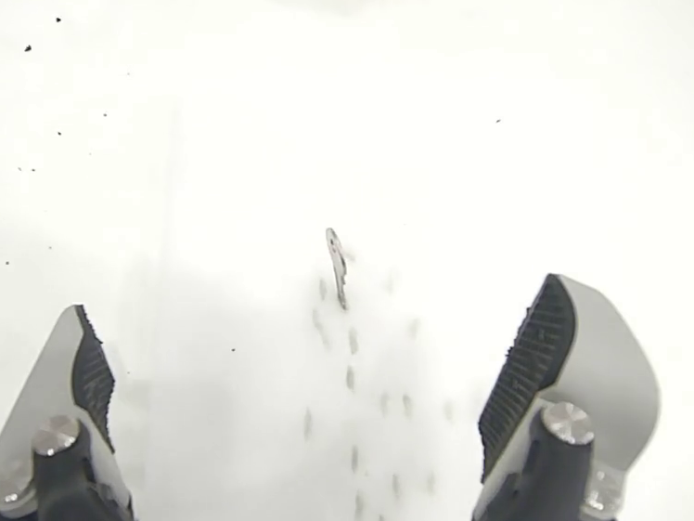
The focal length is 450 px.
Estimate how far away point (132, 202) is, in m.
0.186
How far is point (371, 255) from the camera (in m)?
0.189
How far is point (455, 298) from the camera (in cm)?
18.8
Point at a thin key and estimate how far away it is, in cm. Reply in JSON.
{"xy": [332, 239], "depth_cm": 18.9}
